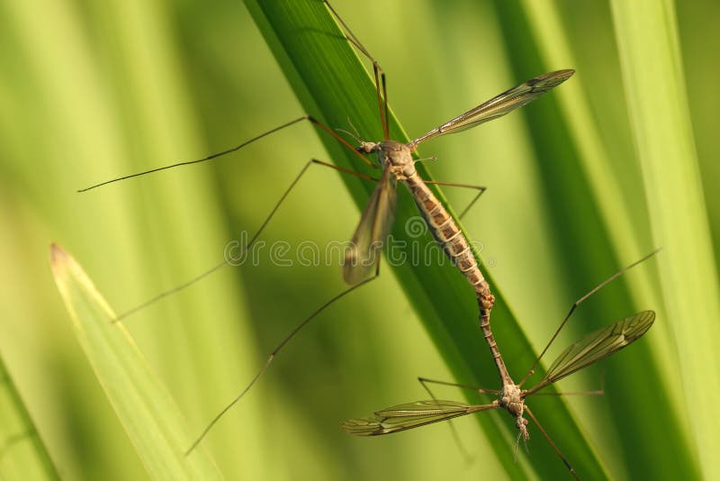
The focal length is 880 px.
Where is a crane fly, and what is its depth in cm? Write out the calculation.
Pixel: (509, 392)
Endpoints: (355, 435), (652, 322)
Span in the image = √((652 − 355)² + (435 − 322)²) = 318 px
Physical span ≈ 3.5 cm
Distance from the camera = focal length × physical span ÷ span in the image = 880 × 3.5 ÷ 318 = 9.7 cm
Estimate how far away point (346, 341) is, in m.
0.121
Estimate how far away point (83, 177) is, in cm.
10.3
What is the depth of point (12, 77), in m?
0.102
